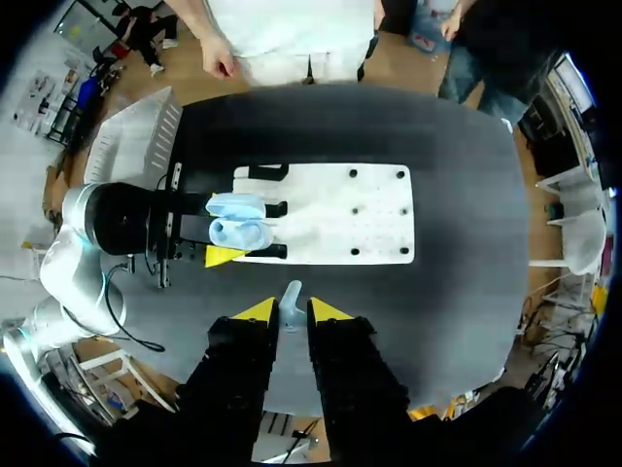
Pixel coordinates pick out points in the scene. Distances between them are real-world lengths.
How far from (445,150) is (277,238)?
35.2 centimetres

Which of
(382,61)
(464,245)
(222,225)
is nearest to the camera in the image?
(222,225)

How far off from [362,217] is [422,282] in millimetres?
151

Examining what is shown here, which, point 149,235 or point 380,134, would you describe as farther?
point 380,134

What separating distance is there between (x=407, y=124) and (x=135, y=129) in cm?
68.2

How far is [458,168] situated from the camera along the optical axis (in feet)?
0.96

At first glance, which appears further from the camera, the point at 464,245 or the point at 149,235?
the point at 464,245

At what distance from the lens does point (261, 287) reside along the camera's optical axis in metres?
0.32

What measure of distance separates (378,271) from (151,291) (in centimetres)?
45.9

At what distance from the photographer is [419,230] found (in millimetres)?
297

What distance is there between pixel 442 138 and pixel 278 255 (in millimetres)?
372

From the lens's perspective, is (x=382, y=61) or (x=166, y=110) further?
(x=382, y=61)

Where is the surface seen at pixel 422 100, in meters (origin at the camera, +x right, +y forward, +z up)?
(0.254, 0.311, 0.262)

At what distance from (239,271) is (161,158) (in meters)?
0.29

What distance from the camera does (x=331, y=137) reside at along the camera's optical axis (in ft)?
1.07

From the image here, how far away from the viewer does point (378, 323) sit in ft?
0.96

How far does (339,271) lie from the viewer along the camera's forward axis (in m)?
0.31

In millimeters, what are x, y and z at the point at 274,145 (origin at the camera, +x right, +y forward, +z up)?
(-44, 339, 143)

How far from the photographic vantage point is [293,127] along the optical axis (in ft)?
1.11

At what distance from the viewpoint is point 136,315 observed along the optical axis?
0.35m

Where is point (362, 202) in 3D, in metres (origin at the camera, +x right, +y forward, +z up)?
(0.095, 0.306, 0.037)

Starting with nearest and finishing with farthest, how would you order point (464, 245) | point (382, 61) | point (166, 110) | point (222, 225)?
point (222, 225) < point (464, 245) < point (166, 110) < point (382, 61)

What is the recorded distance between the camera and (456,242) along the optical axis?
285 mm
